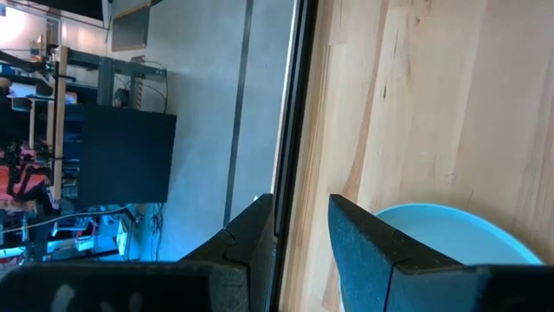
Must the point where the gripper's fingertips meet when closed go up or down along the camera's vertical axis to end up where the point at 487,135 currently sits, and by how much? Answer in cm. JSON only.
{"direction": "up", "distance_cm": 3.8}

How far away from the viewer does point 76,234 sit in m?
3.29

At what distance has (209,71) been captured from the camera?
7.022ft

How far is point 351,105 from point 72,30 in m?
5.01

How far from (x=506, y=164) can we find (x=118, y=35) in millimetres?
4697

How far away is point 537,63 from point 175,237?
2681 mm

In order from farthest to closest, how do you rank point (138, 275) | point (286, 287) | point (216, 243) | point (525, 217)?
point (286, 287), point (525, 217), point (216, 243), point (138, 275)

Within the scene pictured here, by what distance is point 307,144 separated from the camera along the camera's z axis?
0.37 m

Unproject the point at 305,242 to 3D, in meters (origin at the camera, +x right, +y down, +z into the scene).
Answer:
(0.036, 0.110, 0.369)

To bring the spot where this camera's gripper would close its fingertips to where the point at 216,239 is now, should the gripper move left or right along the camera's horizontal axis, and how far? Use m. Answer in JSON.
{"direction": "left", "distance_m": 0.025}

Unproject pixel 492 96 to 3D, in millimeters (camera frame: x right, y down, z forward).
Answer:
(176, -51, 228)

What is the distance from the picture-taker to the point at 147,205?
294.0 cm

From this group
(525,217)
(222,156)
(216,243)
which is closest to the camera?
(216,243)

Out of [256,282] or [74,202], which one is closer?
[256,282]

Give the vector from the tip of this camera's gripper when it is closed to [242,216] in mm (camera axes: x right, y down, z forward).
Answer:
(-21, -2, -27)

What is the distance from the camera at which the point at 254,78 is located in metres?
1.75

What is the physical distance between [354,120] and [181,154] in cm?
233.8

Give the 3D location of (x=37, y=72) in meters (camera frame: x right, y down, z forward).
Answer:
(-2.091, -0.743, 2.404)

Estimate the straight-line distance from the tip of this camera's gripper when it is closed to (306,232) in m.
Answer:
0.27

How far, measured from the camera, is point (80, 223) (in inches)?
129.90

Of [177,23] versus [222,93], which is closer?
[222,93]

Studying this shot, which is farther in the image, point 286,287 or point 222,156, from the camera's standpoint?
point 222,156

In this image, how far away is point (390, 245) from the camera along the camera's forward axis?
66 millimetres

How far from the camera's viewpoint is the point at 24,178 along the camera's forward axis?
2.49m

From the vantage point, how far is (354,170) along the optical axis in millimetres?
318

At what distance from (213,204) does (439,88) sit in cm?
197.0

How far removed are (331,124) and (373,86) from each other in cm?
6.5
